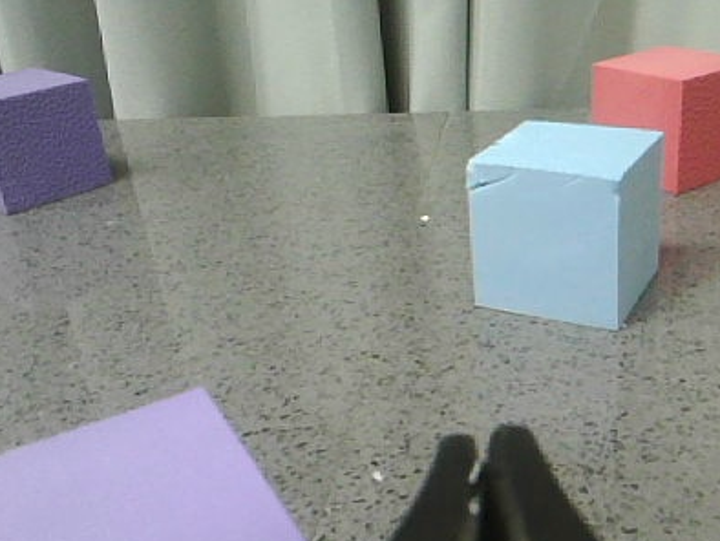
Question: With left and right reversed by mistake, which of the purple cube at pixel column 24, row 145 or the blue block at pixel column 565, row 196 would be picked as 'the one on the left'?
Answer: The blue block.

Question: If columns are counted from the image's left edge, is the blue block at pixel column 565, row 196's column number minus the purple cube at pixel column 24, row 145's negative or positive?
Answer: Positive.

